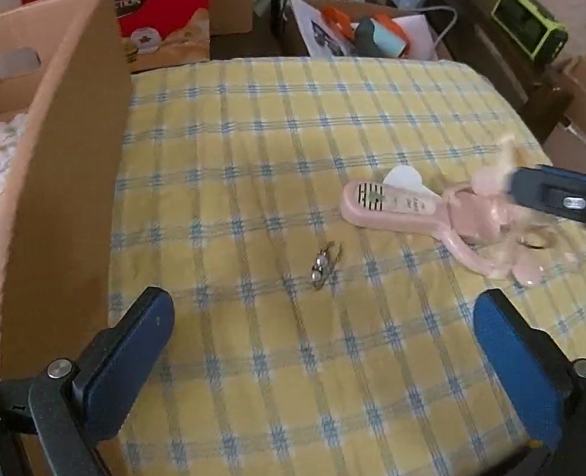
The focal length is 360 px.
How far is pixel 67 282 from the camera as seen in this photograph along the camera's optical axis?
158mm

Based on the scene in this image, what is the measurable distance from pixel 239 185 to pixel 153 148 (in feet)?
0.26

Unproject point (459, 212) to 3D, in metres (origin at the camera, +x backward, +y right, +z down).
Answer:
(-0.252, 0.125, -0.017)

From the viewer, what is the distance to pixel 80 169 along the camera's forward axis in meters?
0.18

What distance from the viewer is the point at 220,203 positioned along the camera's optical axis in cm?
25.7

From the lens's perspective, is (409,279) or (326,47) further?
(326,47)

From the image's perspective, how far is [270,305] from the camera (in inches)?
8.89

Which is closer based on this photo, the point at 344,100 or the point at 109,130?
the point at 109,130

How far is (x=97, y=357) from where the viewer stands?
77mm

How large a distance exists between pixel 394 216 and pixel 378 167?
0.06 meters

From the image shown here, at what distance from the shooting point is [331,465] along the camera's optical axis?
7.09 inches

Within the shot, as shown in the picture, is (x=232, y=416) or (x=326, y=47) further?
(x=326, y=47)

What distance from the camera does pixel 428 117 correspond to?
33.0cm

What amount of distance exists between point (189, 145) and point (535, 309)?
1.009 feet

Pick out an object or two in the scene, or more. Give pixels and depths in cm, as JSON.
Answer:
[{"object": "cardboard box", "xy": [50, 173], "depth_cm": 14.7}, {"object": "small metal clasp", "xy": [323, 268], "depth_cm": 24.0}, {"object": "pink handheld fan", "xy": [420, 213], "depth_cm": 24.9}]

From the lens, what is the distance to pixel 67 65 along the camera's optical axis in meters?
0.16

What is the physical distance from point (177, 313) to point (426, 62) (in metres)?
0.38

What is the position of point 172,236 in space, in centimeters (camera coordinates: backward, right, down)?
(-24.0, -8.3, 0.1)
